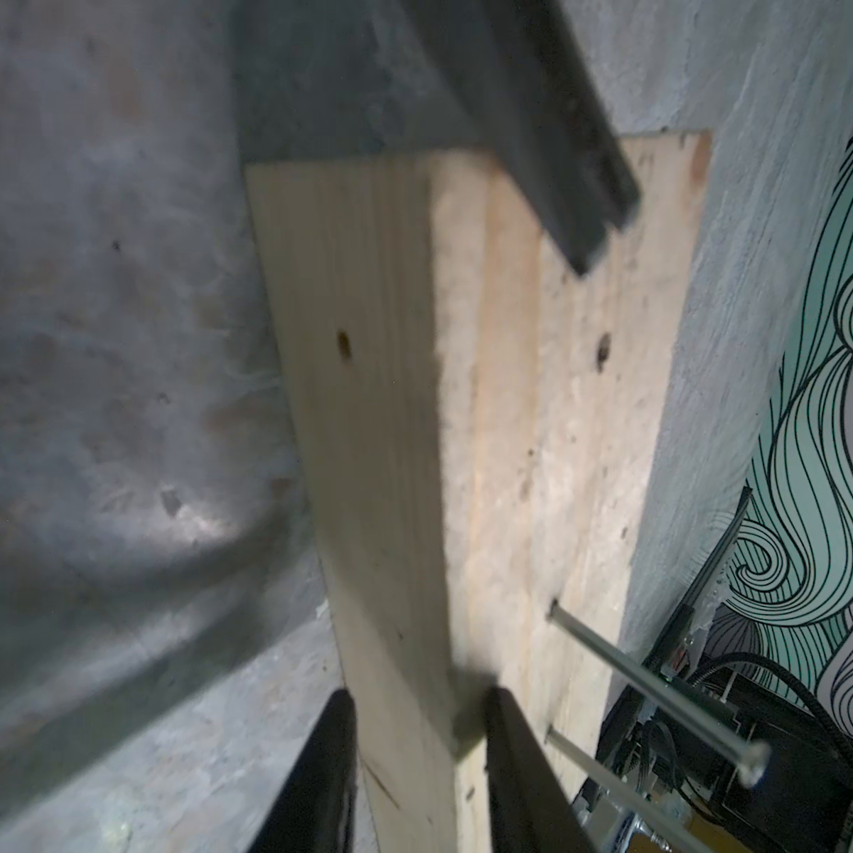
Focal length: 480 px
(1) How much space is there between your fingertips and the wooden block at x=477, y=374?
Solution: 2.7 inches
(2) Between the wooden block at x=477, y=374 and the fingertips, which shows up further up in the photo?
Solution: the wooden block at x=477, y=374
